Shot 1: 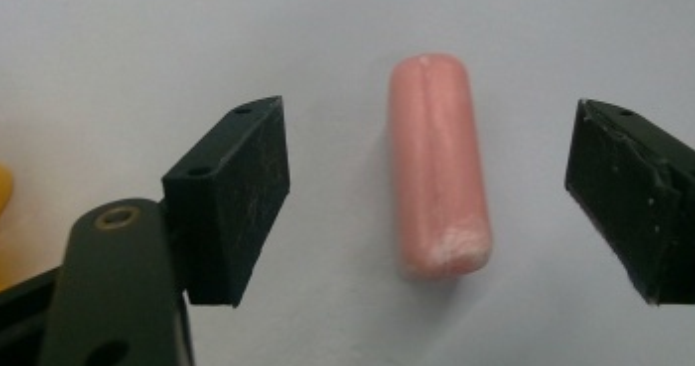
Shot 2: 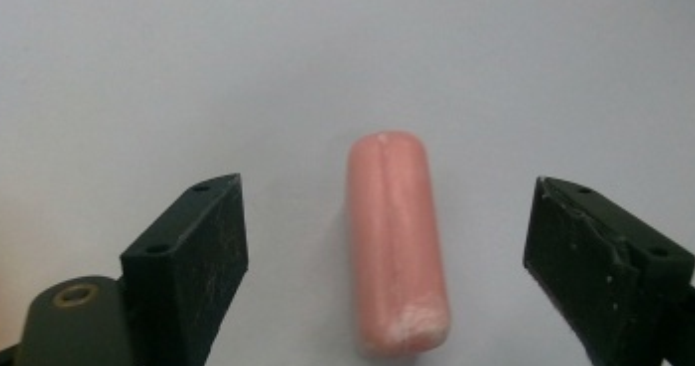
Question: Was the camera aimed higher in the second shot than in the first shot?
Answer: yes

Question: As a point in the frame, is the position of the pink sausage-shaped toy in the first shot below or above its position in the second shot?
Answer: above

